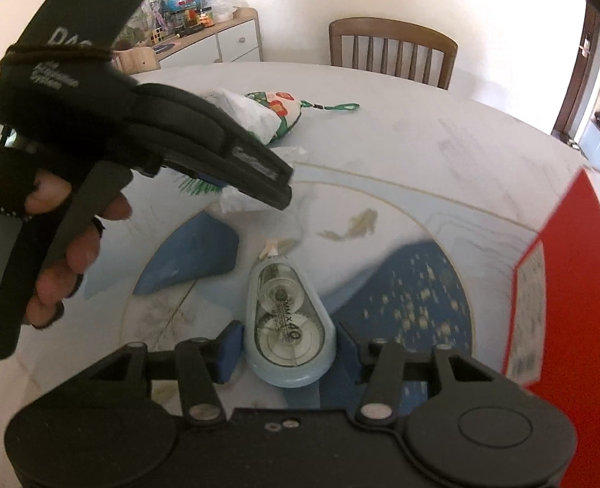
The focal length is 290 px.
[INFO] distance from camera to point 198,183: 10.5 in
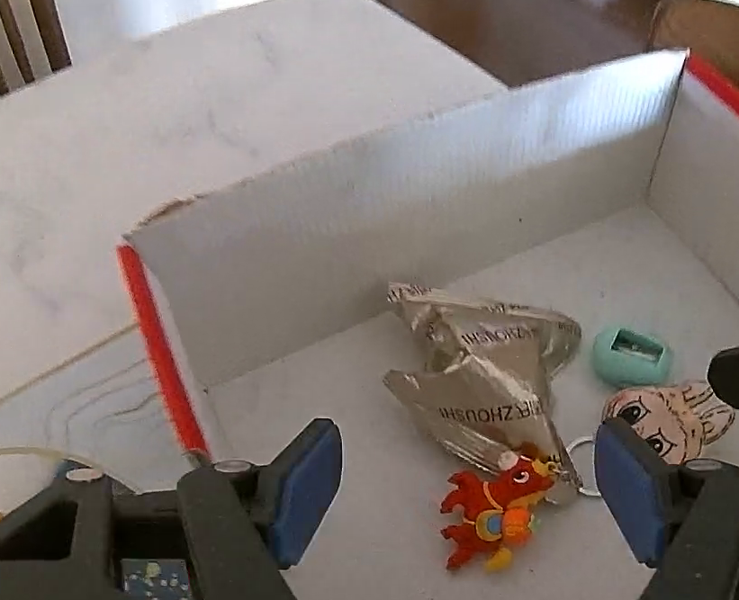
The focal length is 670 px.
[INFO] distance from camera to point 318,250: 11.5 in
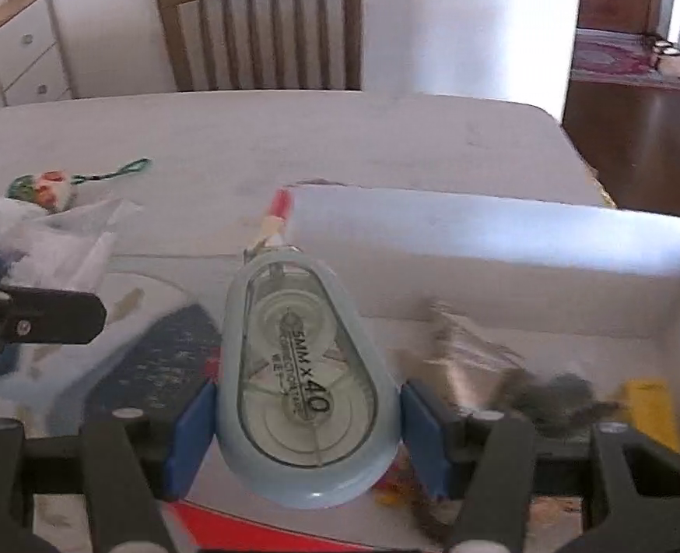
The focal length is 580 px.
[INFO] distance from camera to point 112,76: 53.5 in
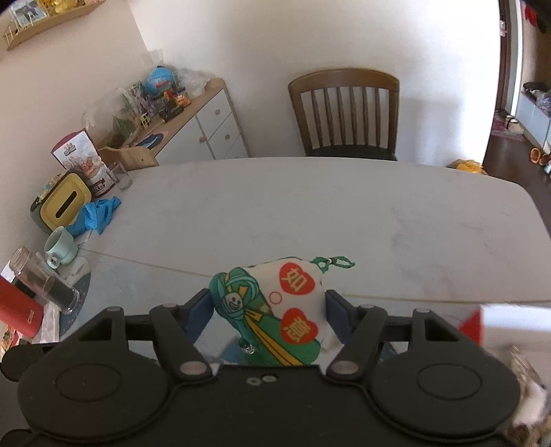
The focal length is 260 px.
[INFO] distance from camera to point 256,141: 50.9 in
